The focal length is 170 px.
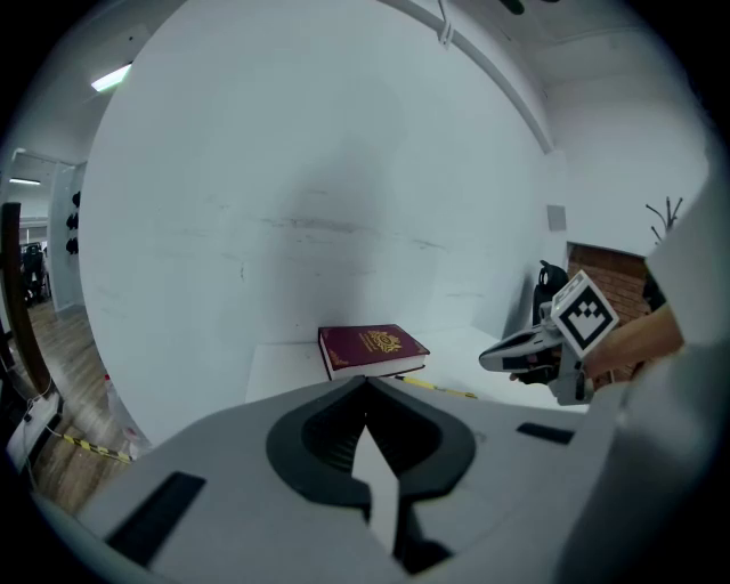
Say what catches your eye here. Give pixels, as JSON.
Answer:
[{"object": "knife", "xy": [439, 389]}]

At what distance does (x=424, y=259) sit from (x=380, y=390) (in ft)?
1.52

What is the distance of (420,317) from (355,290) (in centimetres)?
25.0

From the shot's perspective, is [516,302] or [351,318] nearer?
[351,318]

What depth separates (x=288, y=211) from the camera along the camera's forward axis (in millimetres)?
326

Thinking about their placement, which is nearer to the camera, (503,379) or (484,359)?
(484,359)

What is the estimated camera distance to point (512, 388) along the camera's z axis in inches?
12.27

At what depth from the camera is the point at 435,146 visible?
40.9cm

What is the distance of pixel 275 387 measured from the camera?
0.863 feet

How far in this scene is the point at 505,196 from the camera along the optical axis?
602 mm

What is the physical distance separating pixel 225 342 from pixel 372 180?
522 millimetres

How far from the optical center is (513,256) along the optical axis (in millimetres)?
733

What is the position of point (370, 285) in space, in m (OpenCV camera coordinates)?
(0.014, -0.015, 0.443)

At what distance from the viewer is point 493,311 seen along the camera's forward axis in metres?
0.76

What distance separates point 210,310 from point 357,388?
0.40 meters

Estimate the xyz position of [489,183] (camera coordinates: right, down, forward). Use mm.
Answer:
(505, -439, 537)

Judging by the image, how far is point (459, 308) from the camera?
0.62m

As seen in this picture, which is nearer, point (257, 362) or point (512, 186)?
point (257, 362)
